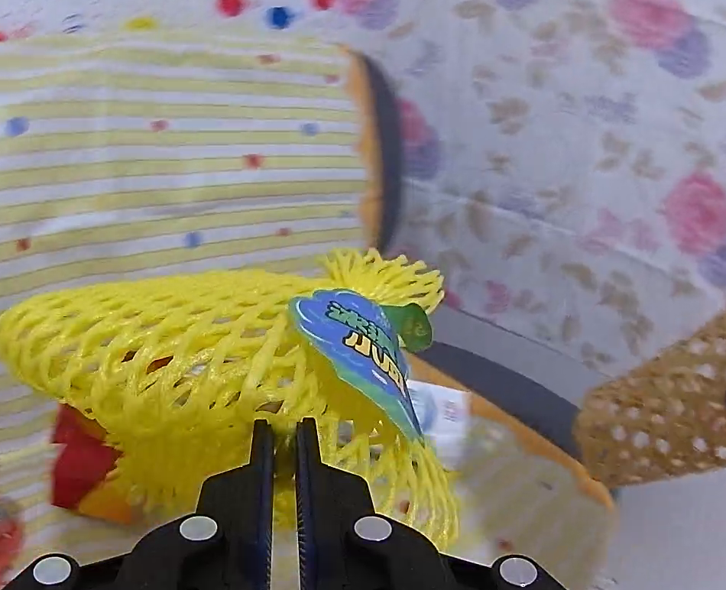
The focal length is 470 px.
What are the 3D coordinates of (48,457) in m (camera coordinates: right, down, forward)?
(-0.260, 0.137, 0.314)

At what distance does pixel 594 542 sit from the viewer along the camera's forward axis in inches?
12.30

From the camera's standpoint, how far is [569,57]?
559 mm

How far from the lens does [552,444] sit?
1.323 ft

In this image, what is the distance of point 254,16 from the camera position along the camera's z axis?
596mm

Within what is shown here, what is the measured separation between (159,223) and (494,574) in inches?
15.00

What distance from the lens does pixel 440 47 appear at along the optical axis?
66.9 centimetres

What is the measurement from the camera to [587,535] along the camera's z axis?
31.4cm

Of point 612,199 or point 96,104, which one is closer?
point 96,104

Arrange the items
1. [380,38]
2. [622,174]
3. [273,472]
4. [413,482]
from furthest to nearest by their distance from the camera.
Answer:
[380,38], [622,174], [413,482], [273,472]

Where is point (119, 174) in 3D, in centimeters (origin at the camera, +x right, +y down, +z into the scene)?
(-19.5, -10.2, 34.0)

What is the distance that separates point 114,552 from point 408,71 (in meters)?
0.755

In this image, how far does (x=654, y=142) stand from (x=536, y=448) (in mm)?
433

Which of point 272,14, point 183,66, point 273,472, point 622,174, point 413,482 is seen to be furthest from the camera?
point 272,14

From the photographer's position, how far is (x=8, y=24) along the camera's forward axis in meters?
0.333

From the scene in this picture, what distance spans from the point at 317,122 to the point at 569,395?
55.4cm

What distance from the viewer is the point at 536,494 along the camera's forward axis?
35.0 centimetres

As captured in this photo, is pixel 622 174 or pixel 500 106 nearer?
pixel 622 174

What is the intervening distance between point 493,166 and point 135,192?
0.521 meters

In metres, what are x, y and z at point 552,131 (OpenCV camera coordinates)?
(0.279, -0.232, 0.611)

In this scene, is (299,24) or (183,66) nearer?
(183,66)

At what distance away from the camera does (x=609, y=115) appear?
55.2 centimetres

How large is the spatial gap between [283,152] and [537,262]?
16.63 inches
